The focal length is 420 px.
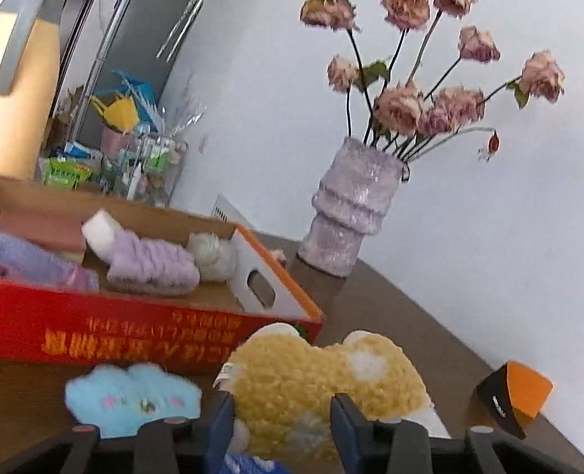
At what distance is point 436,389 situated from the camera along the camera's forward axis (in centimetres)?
50.6

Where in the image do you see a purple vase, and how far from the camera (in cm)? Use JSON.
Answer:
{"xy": [353, 215], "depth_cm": 73.3}

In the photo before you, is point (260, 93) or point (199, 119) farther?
point (199, 119)

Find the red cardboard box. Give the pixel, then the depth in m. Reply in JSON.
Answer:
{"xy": [118, 339], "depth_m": 0.287}

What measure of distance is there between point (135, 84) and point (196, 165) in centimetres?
91.9

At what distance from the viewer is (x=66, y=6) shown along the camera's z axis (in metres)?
3.562

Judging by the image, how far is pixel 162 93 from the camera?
292.9 cm

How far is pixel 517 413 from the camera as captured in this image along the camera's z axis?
532 mm

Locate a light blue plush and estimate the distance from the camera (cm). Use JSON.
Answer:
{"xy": [133, 398], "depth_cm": 23.2}

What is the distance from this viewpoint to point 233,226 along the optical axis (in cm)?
55.7

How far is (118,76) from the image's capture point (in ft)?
8.664

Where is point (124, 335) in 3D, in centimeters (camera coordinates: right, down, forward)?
(-12.4, 7.1, 28.9)

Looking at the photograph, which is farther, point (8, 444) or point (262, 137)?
point (262, 137)

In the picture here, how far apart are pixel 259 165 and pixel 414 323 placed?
975 mm

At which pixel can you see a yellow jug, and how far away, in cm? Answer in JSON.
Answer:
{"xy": [0, 108], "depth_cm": 37.7}

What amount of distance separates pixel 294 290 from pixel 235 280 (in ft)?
0.391

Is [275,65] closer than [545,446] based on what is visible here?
No

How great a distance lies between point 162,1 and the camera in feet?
8.591

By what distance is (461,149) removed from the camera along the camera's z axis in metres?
0.834

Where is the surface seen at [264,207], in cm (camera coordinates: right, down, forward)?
(-9.3, -10.4, 145.3)

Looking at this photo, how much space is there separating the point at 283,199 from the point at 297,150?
16.6cm
